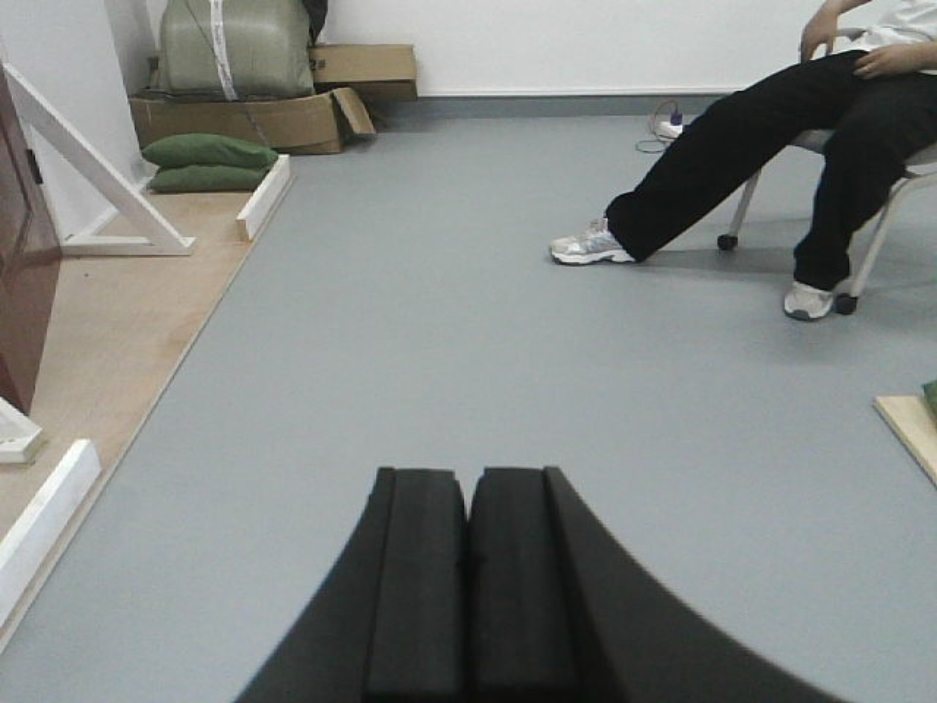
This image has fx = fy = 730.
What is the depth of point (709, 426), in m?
1.56
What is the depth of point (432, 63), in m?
3.53
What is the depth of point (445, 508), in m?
0.12
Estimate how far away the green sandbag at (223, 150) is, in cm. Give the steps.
Actual size ≈ 46.8 cm
Opposite edges: (144, 149), (274, 151)
Apparent size = sqrt((274 - 144)^2 + (151 - 149)^2) = 130 px
Distance from the camera = focal length * actual size / apparent size = 730 * 46.8 / 130 = 262.8 cm
